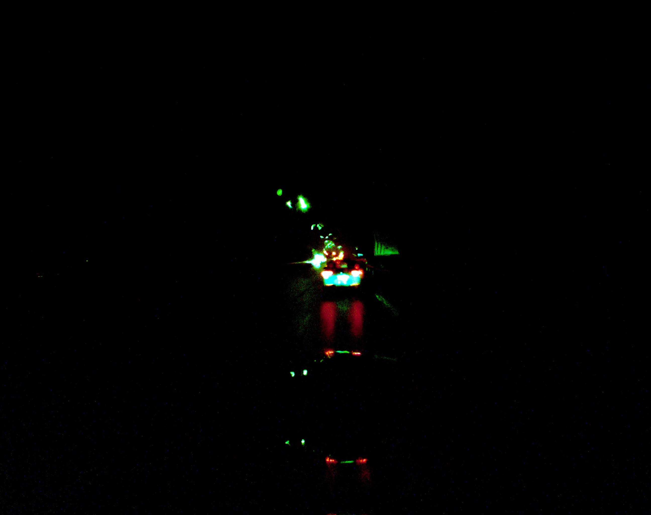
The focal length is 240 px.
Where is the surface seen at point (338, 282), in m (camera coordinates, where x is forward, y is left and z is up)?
(9.86, -0.34, -1.05)

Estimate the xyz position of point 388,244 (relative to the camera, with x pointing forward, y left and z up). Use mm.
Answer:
(21292, -5119, 1013)

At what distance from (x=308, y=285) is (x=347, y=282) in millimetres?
4277

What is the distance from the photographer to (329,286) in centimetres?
987

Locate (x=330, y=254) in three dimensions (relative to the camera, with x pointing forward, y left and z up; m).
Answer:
(61.93, -0.19, 0.38)

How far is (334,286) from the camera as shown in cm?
981

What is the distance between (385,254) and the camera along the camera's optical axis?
2129 centimetres

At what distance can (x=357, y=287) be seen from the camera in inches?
389

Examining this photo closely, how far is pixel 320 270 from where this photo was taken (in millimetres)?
10083

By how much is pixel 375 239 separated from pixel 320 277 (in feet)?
40.6

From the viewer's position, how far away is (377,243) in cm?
2134

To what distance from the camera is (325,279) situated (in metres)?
9.96

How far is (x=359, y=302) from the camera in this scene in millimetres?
8254

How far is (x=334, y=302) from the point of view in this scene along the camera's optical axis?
9803mm
